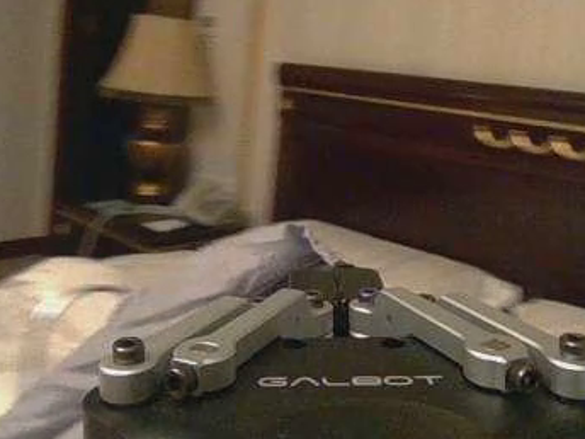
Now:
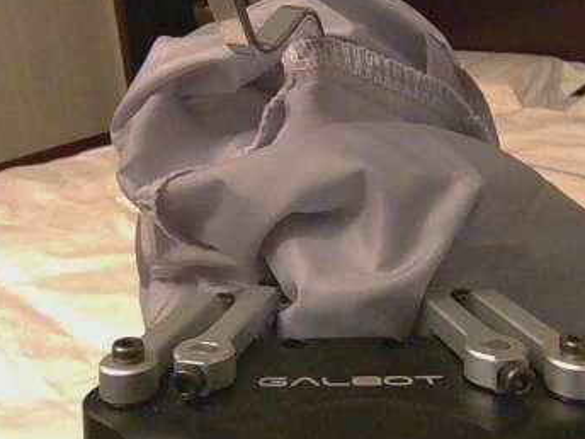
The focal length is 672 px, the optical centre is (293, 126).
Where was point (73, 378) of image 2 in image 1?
out of view
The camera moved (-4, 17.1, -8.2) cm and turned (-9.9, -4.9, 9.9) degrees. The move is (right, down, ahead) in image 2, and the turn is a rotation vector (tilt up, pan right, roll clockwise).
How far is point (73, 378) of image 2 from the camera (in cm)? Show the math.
In image 1: out of view, so can't triangulate
Estimated depth ≈ 76.5 cm
